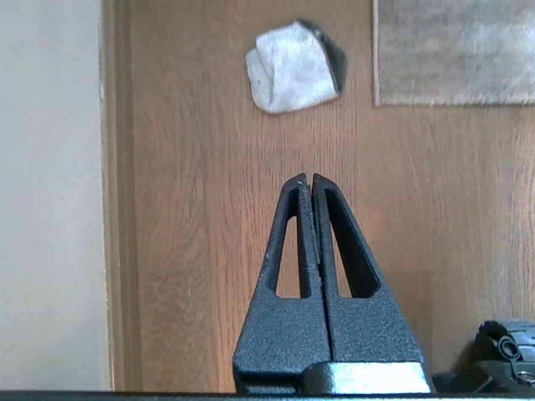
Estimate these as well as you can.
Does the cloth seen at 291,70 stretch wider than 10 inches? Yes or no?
No
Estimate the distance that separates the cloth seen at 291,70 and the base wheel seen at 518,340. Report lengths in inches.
19.8 inches
